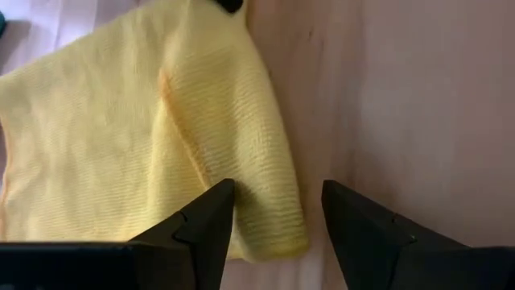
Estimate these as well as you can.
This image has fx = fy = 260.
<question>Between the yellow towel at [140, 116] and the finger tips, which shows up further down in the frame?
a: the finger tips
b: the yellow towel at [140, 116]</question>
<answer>a</answer>
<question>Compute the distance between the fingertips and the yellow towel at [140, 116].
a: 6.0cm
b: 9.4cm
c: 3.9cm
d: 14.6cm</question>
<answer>b</answer>
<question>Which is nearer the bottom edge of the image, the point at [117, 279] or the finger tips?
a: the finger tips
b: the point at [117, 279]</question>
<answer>b</answer>
